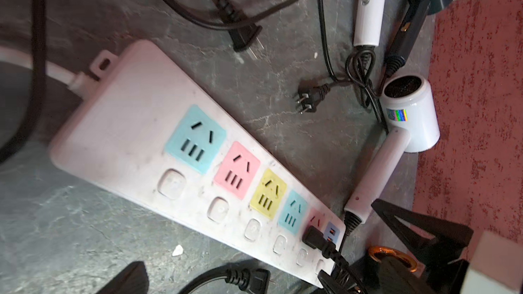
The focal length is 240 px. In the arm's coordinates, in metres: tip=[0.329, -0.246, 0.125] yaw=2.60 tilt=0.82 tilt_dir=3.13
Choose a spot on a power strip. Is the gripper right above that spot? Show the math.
Power strip: at (149, 140)
Spot straight below the gripper: (177, 210)
Offset right in the image ≈ -0.015 m
Offset up in the image ≈ 0.045 m
Image right, in the arm's axes = (cos(yaw), sin(yaw)) = (cos(2.60), sin(2.60)) = (-0.857, 0.516)
Image up, in the arm's axes = (-sin(yaw), cos(yaw)) = (-0.516, -0.857)
Move = offset right · image right + offset up · image up = -0.015 · (-0.857, 0.516) + 0.045 · (-0.516, -0.857) = (-0.010, -0.046) m
Target = tip + move = (0.329, -0.246) + (-0.010, -0.046) = (0.319, -0.292) m
Distance to move = √((-0.010)² + (-0.046)²) = 0.047 m
Lined up (within 0.02 m)? 0.047 ≥ 0.02, so no
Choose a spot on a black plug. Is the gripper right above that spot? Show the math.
Black plug: at (252, 280)
Spot straight below the gripper: (177, 210)
Offset right in the image ≈ 0.078 m
Offset up in the image ≈ -0.092 m
Image right, in the arm's axes = (cos(yaw), sin(yaw)) = (cos(2.60), sin(2.60)) = (-0.857, 0.516)
Image up, in the arm's axes = (-sin(yaw), cos(yaw)) = (-0.516, -0.857)
Move = offset right · image right + offset up · image up = 0.078 · (-0.857, 0.516) + (-0.092) · (-0.516, -0.857) = (-0.019, 0.119) m
Target = tip + move = (0.329, -0.246) + (-0.019, 0.119) = (0.310, -0.127) m
Distance to move = √((-0.019)² + 0.119²) = 0.121 m
Lined up (within 0.02 m)? 0.121 ≥ 0.02, so no
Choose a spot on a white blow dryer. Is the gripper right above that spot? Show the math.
White blow dryer: at (405, 99)
Spot straight below the gripper: (177, 210)
Offset right in the image ≈ 0.347 m
Offset up in the image ≈ 0.078 m
Image right, in the arm's axes = (cos(yaw), sin(yaw)) = (cos(2.60), sin(2.60)) = (-0.857, 0.516)
Image up, in the arm's axes = (-sin(yaw), cos(yaw)) = (-0.516, -0.857)
Move = offset right · image right + offset up · image up = 0.347 · (-0.857, 0.516) + 0.078 · (-0.516, -0.857) = (-0.338, 0.112) m
Target = tip + move = (0.329, -0.246) + (-0.338, 0.112) = (-0.009, -0.134) m
Distance to move = √((-0.338)² + 0.112²) = 0.356 m
Lined up (within 0.02 m)? 0.356 ≥ 0.02, so no
